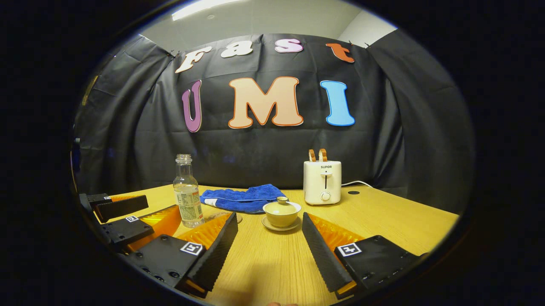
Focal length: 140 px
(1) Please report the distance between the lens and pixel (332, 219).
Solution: 307 millimetres
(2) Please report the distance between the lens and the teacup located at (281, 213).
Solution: 266 millimetres
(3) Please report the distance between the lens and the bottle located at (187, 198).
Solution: 240 millimetres
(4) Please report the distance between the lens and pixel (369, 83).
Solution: 573 millimetres
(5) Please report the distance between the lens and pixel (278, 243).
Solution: 218 millimetres
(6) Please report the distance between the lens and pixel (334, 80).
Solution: 611 millimetres
